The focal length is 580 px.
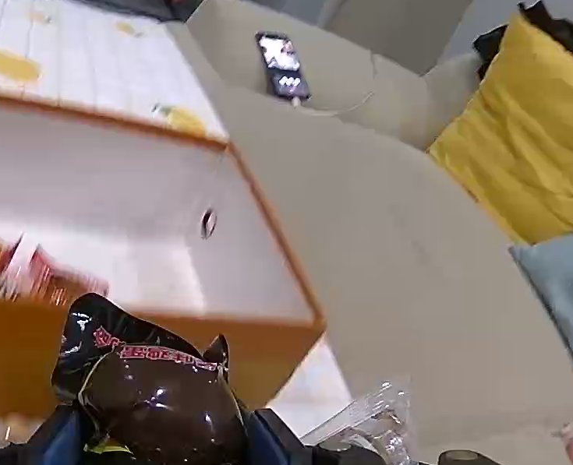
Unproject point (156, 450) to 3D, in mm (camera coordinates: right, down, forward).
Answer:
(-29, 50, 124)

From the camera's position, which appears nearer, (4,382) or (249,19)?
(4,382)

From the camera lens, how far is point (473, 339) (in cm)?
69.9

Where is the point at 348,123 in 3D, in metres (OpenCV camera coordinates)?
(0.129, -0.221, 1.169)

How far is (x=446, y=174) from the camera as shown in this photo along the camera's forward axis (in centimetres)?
117.0

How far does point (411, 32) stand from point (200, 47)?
2.059 m

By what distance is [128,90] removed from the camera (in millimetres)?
770

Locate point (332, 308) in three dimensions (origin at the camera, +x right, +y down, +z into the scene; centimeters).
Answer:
(4.9, 7.9, 61.1)

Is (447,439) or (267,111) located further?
(267,111)

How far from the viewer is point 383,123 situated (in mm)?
1233

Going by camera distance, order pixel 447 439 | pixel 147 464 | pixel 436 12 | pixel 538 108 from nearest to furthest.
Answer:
pixel 147 464 → pixel 447 439 → pixel 538 108 → pixel 436 12

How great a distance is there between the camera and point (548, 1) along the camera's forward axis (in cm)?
146.8

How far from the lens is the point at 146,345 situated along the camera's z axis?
5.78 inches

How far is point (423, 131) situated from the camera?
51.76 inches

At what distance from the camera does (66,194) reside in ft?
1.544

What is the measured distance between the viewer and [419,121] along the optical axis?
4.304 ft

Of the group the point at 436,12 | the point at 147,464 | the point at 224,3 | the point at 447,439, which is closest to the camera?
the point at 147,464

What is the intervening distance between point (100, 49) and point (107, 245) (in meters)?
0.487

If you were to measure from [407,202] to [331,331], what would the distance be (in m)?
0.410

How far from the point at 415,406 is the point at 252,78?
70.3cm

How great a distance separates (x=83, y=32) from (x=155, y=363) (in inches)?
34.24

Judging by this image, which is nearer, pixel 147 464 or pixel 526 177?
pixel 147 464

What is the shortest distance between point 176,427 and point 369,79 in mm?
1206
